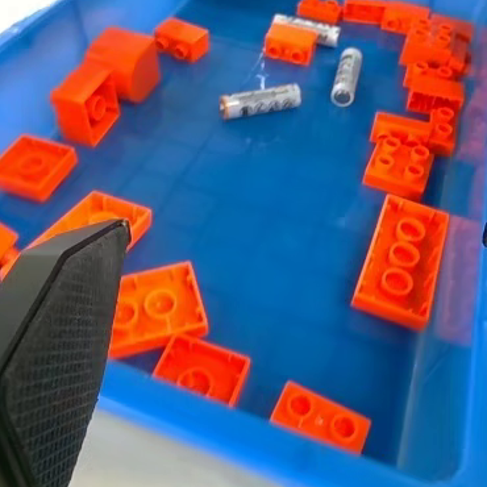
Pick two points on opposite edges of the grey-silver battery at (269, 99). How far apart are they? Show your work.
Physical span ~ 4.6 cm
Edge pixels: (219, 108), (300, 95)
Span in pixels = sqrt((300 - 219)**2 + (108 - 95)**2) = 82 px
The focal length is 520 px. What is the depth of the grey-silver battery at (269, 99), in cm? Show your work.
Depth = focal length * physical span / span in pixels = 520 * 4.6 / 82 = 29.2 cm
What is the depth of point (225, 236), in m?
0.23
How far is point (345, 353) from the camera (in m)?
0.20
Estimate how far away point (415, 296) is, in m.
0.21
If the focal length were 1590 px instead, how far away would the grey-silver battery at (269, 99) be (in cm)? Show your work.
Depth = focal length * physical span / span in pixels = 1590 * 4.6 / 82 = 89.2 cm
